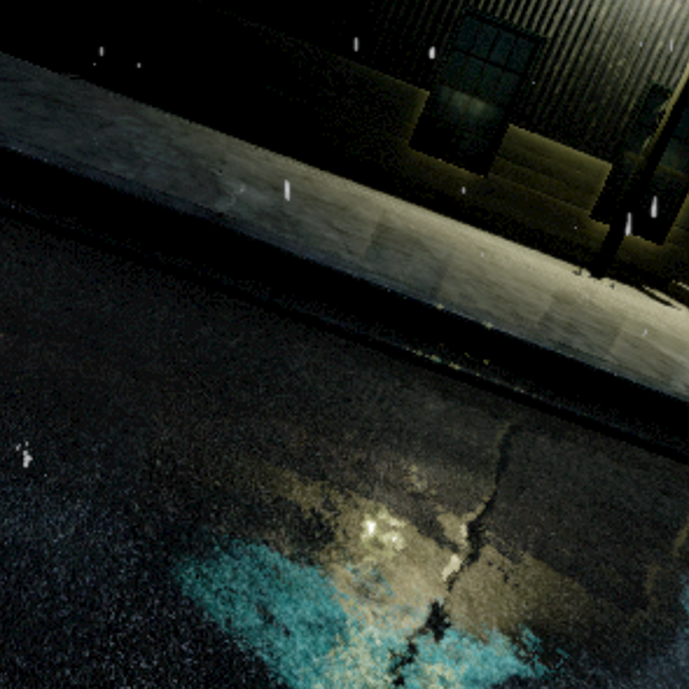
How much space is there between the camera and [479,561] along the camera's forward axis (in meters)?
2.64

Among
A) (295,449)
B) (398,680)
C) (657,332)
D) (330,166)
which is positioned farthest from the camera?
(330,166)

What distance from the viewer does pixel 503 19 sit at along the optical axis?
11943 millimetres

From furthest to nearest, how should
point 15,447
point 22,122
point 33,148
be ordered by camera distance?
point 22,122 → point 33,148 → point 15,447

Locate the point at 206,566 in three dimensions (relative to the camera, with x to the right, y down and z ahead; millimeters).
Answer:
(-363, 560, 2021)

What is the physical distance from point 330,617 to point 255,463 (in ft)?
2.26

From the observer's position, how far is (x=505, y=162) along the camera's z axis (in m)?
12.8

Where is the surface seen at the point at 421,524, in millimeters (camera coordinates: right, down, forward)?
(260, 600, 2708)

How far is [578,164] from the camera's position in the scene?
42.5ft

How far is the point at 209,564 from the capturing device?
2.03 metres

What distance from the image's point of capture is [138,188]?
14.6 feet

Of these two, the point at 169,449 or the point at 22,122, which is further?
the point at 22,122

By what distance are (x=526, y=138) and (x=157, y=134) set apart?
25.0 feet

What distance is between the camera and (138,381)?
110 inches

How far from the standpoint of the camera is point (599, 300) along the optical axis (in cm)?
862

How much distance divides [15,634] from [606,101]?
1307 cm

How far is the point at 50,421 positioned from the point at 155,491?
16.5 inches

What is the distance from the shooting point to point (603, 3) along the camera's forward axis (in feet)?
39.5

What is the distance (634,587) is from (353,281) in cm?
232

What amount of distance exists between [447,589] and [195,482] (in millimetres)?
833

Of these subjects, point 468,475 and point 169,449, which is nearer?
point 169,449

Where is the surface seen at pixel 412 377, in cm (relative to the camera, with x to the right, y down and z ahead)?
(36, 15, 417)

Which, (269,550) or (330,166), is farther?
(330,166)
